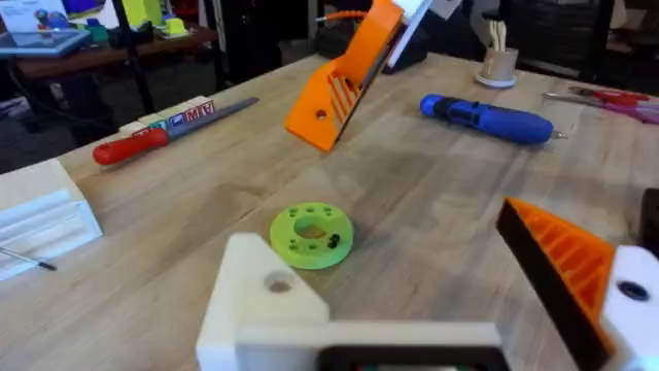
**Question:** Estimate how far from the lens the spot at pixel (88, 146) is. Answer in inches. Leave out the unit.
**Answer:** 22.5

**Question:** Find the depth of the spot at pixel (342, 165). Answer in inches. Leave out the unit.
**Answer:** 20.9

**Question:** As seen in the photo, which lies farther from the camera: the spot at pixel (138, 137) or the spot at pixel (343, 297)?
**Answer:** spot at pixel (138, 137)

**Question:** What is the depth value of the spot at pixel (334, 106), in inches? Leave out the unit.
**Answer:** 10.5

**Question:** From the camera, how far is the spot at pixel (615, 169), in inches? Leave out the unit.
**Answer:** 20.7

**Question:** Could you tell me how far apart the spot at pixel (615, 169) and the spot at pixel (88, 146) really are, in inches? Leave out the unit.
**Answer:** 30.3

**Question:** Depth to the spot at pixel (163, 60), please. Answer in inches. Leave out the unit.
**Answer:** 132.3

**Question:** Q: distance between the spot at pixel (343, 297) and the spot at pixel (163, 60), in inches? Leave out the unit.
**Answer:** 141.1

